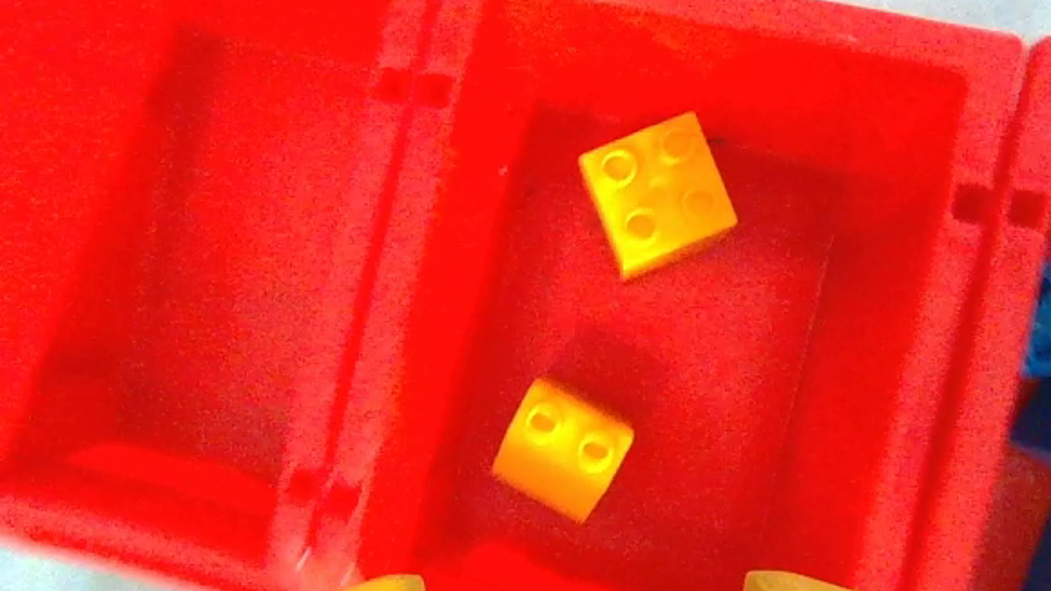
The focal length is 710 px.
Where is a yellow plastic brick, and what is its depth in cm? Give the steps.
Pixel: (658, 193)
Opposite edges: (634, 135), (682, 254)
Apparent span = √((682 − 634)² + (254 − 135)²) = 128 px
True span ≈ 3.3 cm
Distance from the camera = focal length × true span / apparent span = 710 × 3.3 / 128 = 18.3 cm
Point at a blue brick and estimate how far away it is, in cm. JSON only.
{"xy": [1044, 347], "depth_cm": 19.0}
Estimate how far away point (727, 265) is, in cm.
21.9
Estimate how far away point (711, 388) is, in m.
0.22
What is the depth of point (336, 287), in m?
0.15
